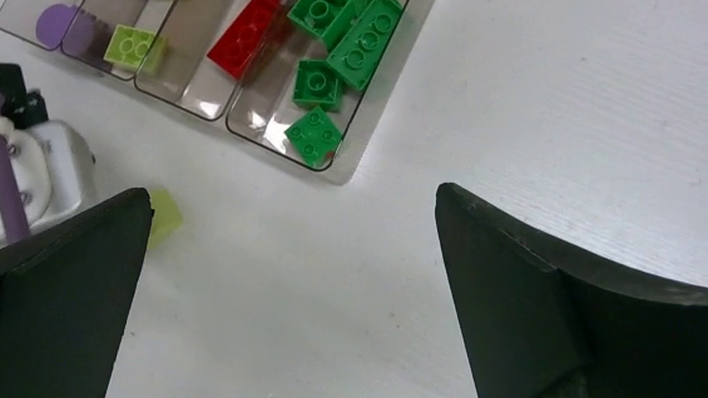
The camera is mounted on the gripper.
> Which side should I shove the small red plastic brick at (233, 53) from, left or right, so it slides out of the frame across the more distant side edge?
left
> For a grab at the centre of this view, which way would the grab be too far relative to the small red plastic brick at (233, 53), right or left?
right
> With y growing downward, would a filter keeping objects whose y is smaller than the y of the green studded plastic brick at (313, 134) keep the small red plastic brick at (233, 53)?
yes
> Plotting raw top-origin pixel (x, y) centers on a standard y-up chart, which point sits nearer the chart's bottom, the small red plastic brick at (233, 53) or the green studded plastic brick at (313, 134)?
the small red plastic brick
